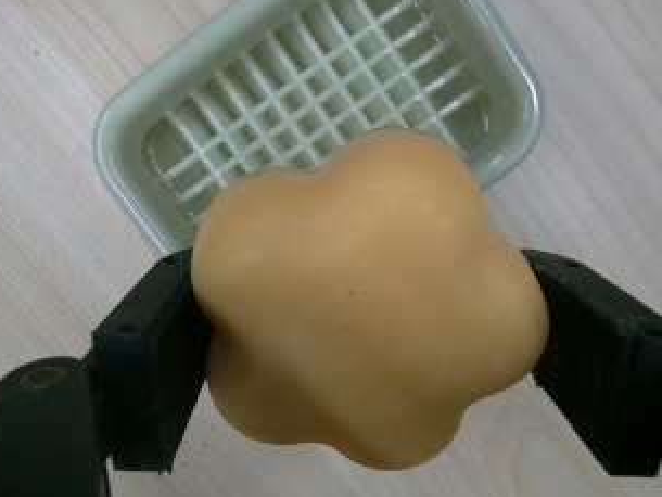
Is the spot at <270, 163> or is the spot at <652, 372> the farther one from the camera?
A: the spot at <652, 372>
B: the spot at <270, 163>
=> B
Would you say the spot at <179, 133> or the spot at <18, 400> is farther from the camera?
A: the spot at <18, 400>
B: the spot at <179, 133>
=> B
Give the 3D distance separating the spot at <652, 372> and the spot at <270, 163>.
A: 81.5 cm
B: 43.0 cm
C: 11.9 cm
D: 22.6 cm
=> C
